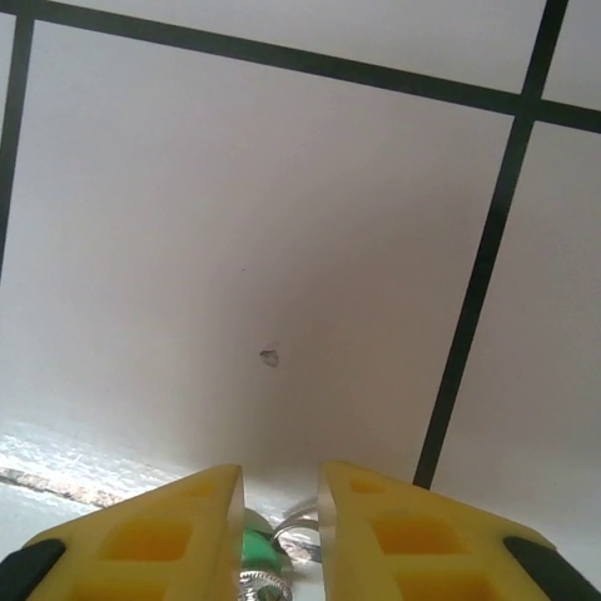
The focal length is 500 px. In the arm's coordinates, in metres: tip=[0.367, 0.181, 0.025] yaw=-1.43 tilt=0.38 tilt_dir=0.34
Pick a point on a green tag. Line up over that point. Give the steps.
Green tag: at (271, 551)
Spot straight below the gripper: (285, 459)
Offset right in the image ≈ -0.003 m
Offset up in the image ≈ -0.021 m
Image right, in the arm's axes = (cos(yaw), sin(yaw)) = (cos(-1.43), sin(-1.43)) = (0.140, -0.990)
Image up, in the arm's axes = (-sin(yaw), cos(yaw)) = (0.990, 0.140)
Move = offset right × image right + offset up × image up = -0.003 × (0.140, -0.990) + (-0.021) × (0.990, 0.140) = (-0.021, 0.000) m
Goal = tip + move = (0.367, 0.181) + (-0.021, 0.000) = (0.346, 0.181) m
Length of the move = √((-0.021)² + 0.000²) = 0.021 m
Lined up before the move (within 0.02 m)? 0.021 ≥ 0.02, so no
